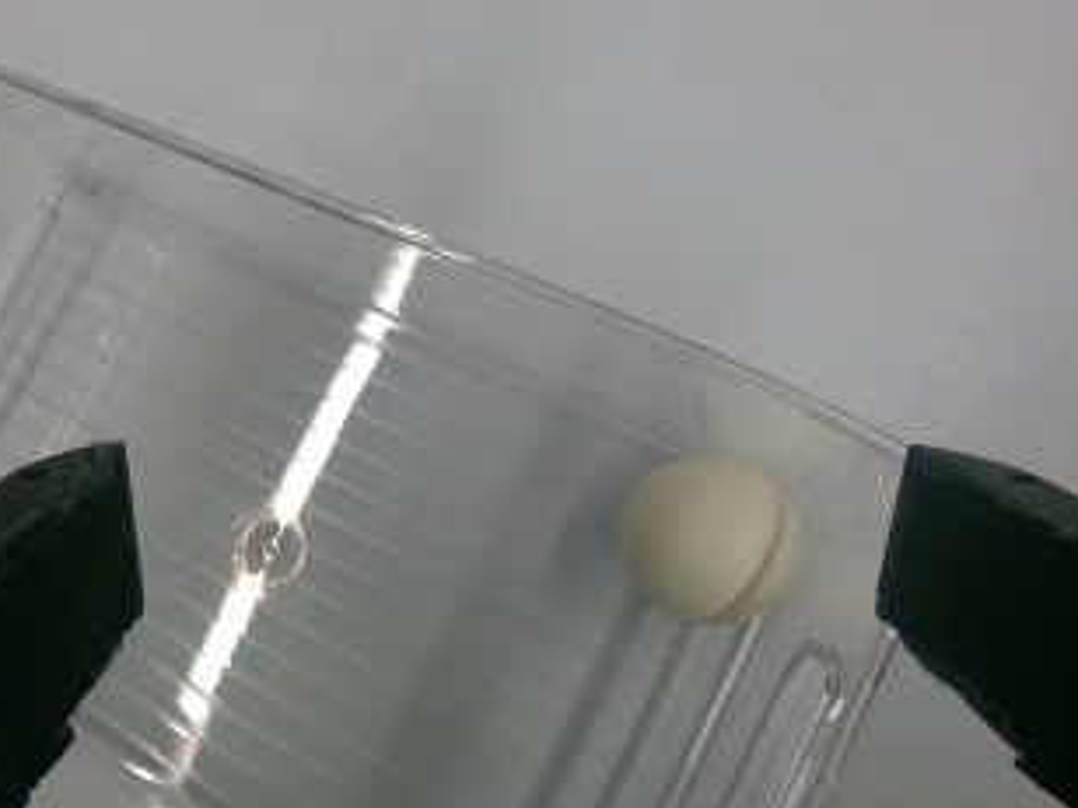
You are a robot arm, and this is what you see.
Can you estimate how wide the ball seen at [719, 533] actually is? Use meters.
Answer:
0.040 meters
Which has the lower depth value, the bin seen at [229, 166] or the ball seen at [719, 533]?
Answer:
the ball
